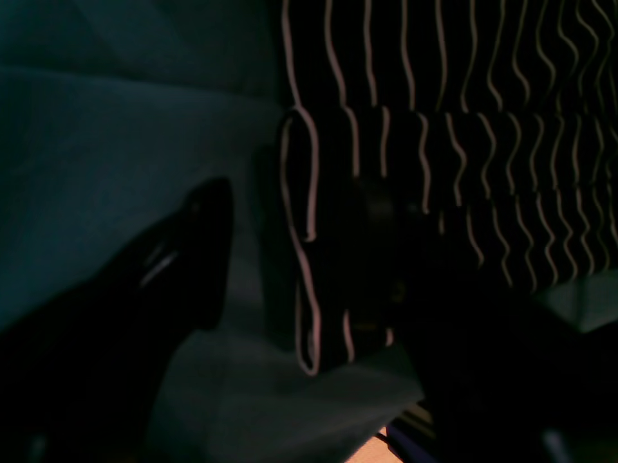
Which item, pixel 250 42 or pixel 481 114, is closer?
pixel 250 42

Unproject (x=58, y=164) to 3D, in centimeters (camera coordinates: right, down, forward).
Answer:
(-9.7, -2.6, 13.3)

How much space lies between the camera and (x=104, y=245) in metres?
0.139

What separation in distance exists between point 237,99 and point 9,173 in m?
0.096

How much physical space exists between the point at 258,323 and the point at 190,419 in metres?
0.051

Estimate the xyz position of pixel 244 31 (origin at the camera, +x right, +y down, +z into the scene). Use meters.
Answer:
(-0.032, -0.098, 0.170)

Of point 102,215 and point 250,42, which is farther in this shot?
point 250,42

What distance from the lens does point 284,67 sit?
7.06 inches

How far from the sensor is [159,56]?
0.152 metres

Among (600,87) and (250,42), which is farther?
(600,87)

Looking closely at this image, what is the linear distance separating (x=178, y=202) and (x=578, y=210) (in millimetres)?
280

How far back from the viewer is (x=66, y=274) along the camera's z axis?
0.133 metres

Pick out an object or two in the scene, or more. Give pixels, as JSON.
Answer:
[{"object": "folded hem", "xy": [302, 244]}]

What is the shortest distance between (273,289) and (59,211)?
0.096 metres

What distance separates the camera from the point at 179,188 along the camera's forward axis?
153mm

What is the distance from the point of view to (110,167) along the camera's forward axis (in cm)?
14.1

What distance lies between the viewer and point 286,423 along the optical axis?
17.4 cm

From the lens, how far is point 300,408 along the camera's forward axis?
178 mm
